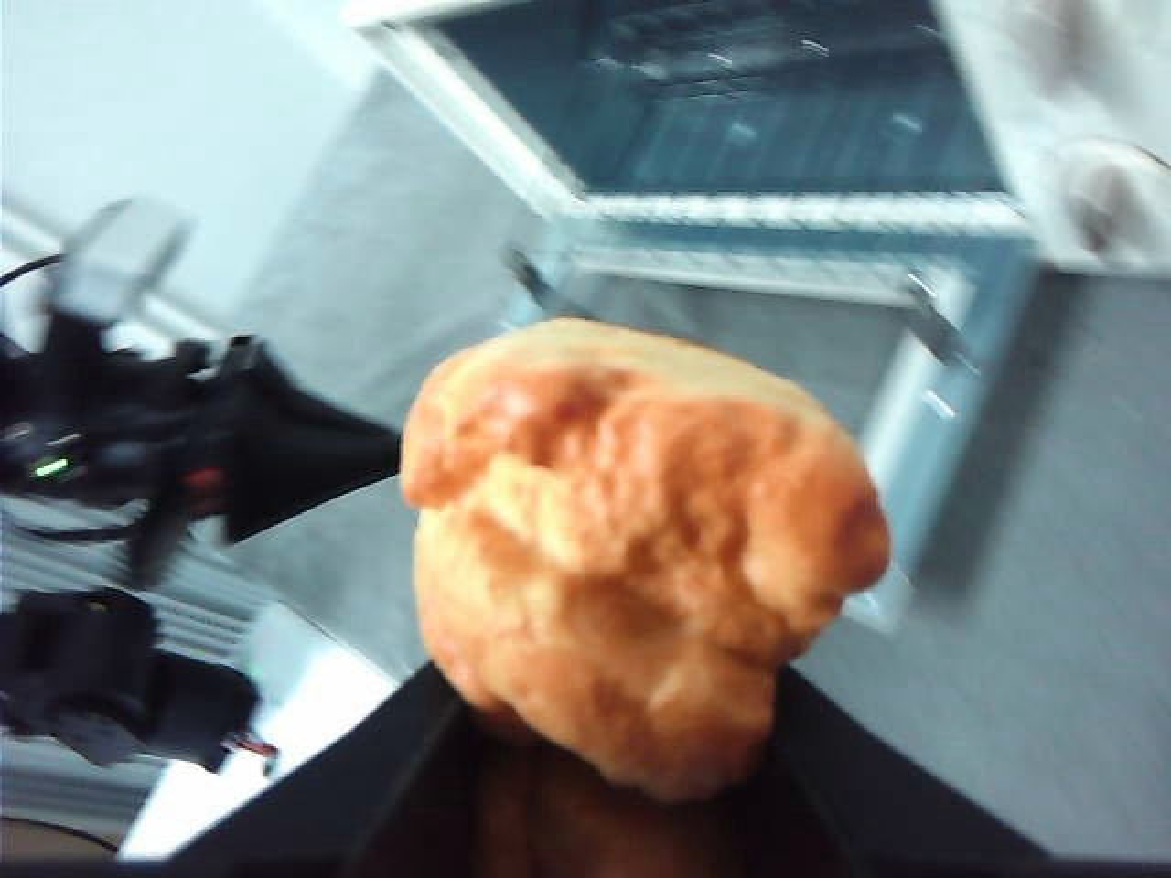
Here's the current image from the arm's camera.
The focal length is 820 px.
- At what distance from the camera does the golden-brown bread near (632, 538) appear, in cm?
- 7.7 cm
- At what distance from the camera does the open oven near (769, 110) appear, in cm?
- 47.9 cm
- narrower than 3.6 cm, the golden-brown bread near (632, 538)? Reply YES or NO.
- NO
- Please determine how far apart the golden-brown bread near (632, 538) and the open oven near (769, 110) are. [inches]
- 18.1 in
